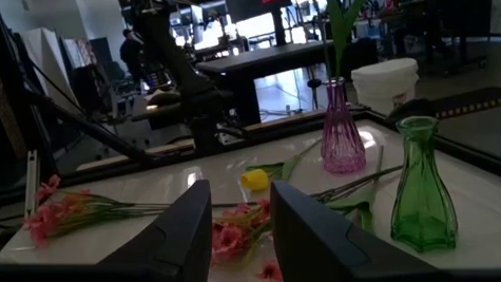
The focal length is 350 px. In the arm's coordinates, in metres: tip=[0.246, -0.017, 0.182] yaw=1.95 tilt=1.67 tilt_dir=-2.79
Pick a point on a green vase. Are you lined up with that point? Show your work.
Green vase: at (424, 225)
Going straight down, the gripper lands: below the image
Gap right in the image ~ 0.171 m
Gap up in the image ~ 0.207 m
Image right, in the arm's axes = (cos(yaw), sin(yaw)) = (cos(1.95), sin(1.95)) = (-0.370, 0.929)
Image up, in the arm's axes = (-sin(yaw), cos(yaw)) = (-0.929, -0.370)
Move = gap right * image right + gap up * image up = 0.171 * (-0.370, 0.929) + 0.207 * (-0.929, -0.370) = (-0.256, 0.082) m
Target = tip + move = (0.246, -0.017) + (-0.256, 0.082) = (-0.010, 0.065) m
Length of the move = sqrt((-0.256)**2 + 0.082**2) = 0.269 m
Lined up (within 0.02 m)? 0.269 >= 0.02, so no
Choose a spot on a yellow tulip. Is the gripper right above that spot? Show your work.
Yellow tulip: at (253, 180)
Going straight down, the gripper lands: below the image
Gap right in the image ~ 0.022 m
Gap up in the image ~ 0.410 m
Image right, in the arm's axes = (cos(yaw), sin(yaw)) = (cos(1.95), sin(1.95)) = (-0.370, 0.929)
Image up, in the arm's axes = (-sin(yaw), cos(yaw)) = (-0.929, -0.370)
Move = gap right * image right + gap up * image up = 0.022 * (-0.370, 0.929) + 0.410 * (-0.929, -0.370) = (-0.389, -0.131) m
Target = tip + move = (0.246, -0.017) + (-0.389, -0.131) = (-0.143, -0.148) m
Length of the move = sqrt((-0.389)**2 + (-0.131)**2) = 0.410 m
Lined up (within 0.02 m)? 0.410 >= 0.02, so no
